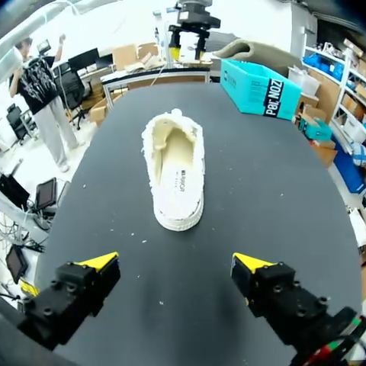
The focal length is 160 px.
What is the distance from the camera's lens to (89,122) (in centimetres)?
209.4

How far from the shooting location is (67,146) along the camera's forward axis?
162.0 centimetres

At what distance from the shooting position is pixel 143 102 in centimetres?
56.2

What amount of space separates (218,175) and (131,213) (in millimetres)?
177

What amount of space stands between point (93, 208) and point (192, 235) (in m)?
0.190

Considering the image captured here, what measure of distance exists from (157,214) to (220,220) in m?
0.102

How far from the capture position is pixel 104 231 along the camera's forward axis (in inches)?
9.42

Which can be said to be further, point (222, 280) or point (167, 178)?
point (167, 178)

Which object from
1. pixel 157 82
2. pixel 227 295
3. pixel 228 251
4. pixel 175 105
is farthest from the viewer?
pixel 157 82

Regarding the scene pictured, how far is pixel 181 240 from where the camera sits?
229mm

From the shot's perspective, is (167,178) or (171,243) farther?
(167,178)

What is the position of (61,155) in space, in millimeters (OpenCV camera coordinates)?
(-1396, -355, 1444)

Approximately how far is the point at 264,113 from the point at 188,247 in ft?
1.653

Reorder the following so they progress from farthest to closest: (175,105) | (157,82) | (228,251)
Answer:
(157,82) > (175,105) > (228,251)

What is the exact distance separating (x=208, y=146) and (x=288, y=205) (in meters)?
0.217

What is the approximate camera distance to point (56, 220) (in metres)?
0.251

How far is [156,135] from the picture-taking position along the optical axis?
0.243 m

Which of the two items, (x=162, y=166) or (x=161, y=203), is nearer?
(x=161, y=203)

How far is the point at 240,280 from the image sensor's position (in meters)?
0.080

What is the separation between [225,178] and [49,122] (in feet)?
5.918

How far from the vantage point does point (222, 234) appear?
233mm

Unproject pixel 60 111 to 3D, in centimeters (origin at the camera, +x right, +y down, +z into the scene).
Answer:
(-132.6, -83.7, 125.2)

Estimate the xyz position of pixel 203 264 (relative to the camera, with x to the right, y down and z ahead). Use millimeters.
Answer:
(30, 114, 205)
